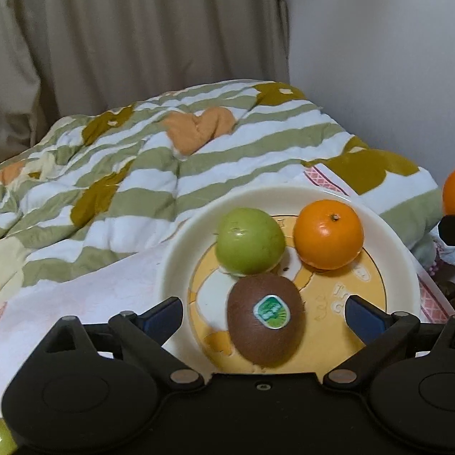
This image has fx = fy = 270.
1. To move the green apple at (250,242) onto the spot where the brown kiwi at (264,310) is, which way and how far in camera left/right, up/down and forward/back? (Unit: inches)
right 0.4 in, then down 1.6 in, then back 1.3 in
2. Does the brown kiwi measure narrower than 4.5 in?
yes
